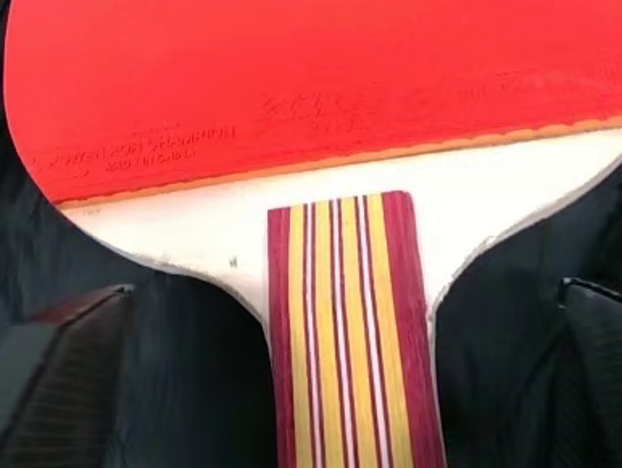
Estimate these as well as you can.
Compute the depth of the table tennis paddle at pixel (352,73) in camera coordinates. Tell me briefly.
0.128 m or so.
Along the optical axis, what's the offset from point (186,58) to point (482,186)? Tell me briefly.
Estimated -0.033 m.
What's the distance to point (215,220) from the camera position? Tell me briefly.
About 0.130 m from the camera.
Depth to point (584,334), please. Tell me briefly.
It's roughly 0.108 m from the lens.
